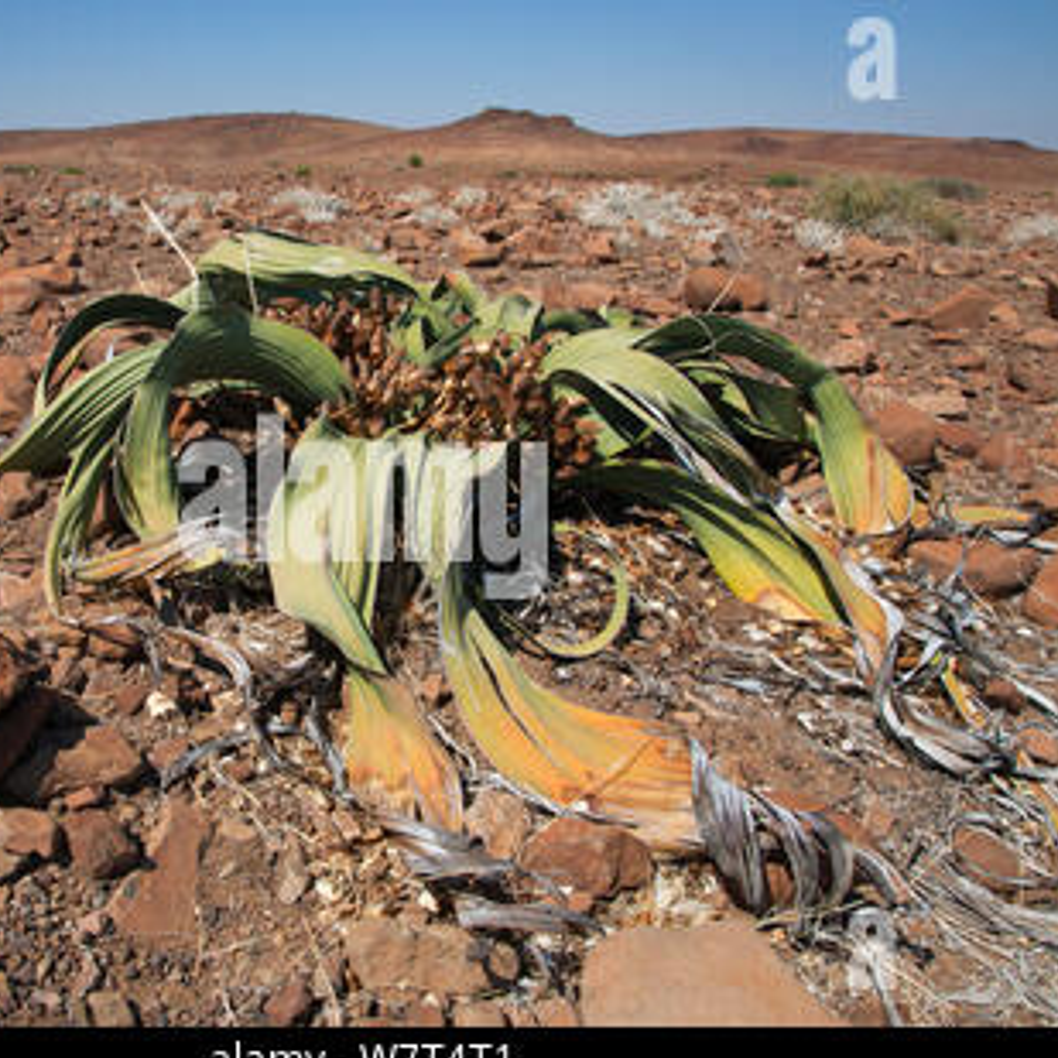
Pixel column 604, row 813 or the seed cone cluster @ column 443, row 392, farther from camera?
the seed cone cluster @ column 443, row 392
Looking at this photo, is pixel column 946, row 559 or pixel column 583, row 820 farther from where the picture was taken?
pixel column 946, row 559
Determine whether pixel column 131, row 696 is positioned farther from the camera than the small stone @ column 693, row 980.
yes
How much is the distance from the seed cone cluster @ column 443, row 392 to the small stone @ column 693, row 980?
roughly 65.7 centimeters
